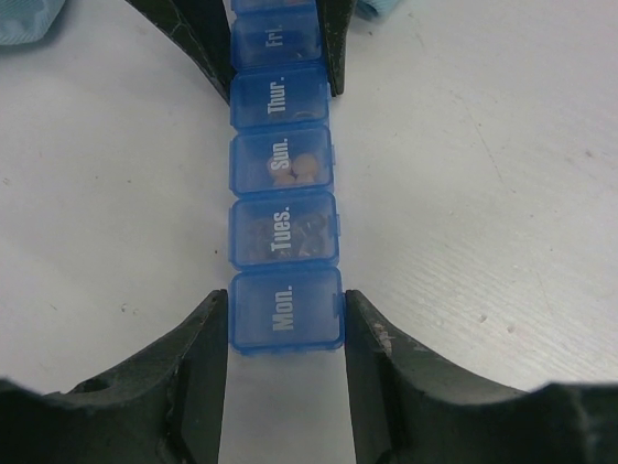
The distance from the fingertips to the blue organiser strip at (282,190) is 42 mm.
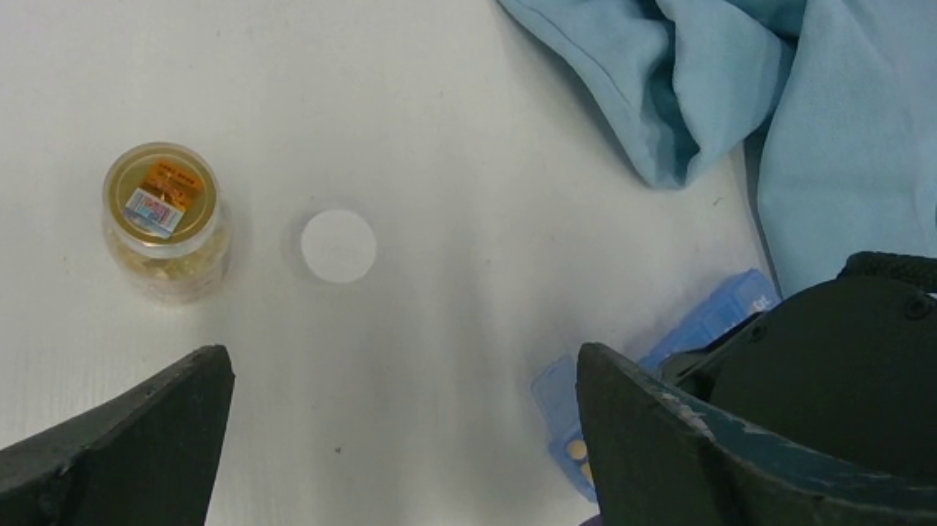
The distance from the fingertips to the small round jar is 121 mm.
